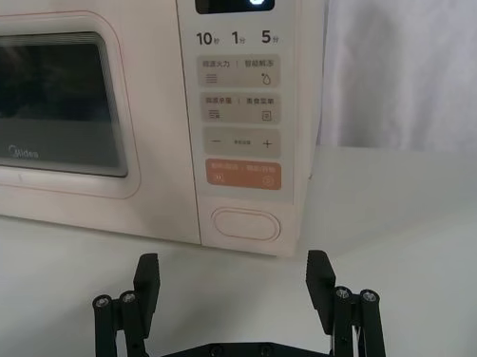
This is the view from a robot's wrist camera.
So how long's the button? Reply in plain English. The object referred to as the button is roughly 2.2 inches long.
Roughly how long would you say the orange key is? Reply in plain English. The object referred to as the orange key is roughly 2.3 inches long.
